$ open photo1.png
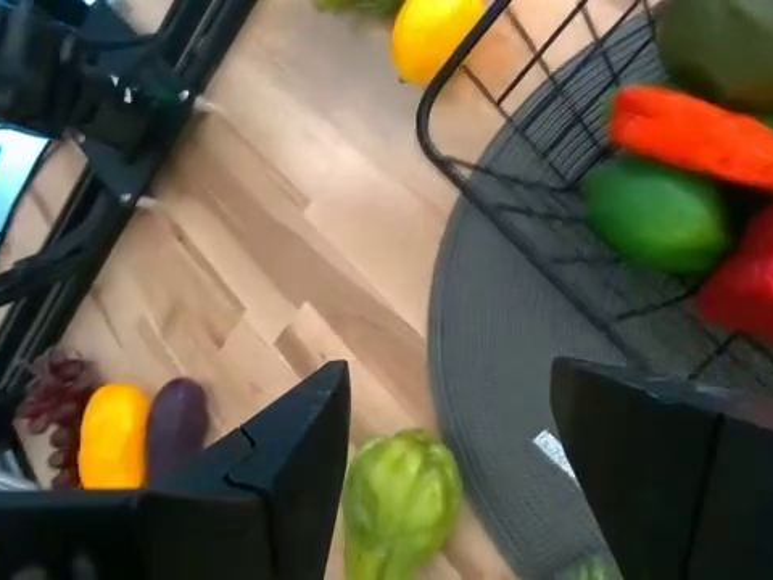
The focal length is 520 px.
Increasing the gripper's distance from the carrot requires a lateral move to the left.
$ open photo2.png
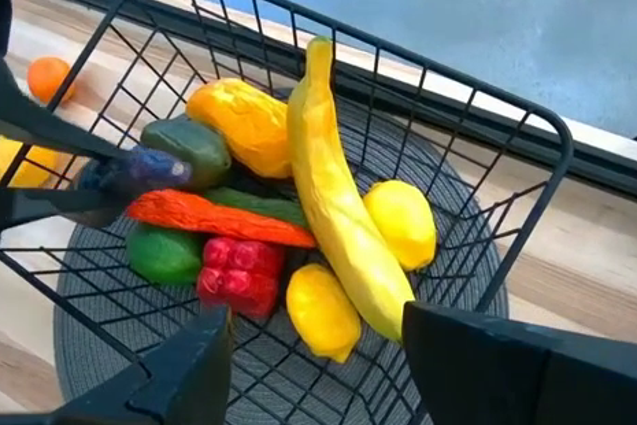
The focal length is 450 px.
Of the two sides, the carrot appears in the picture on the left.
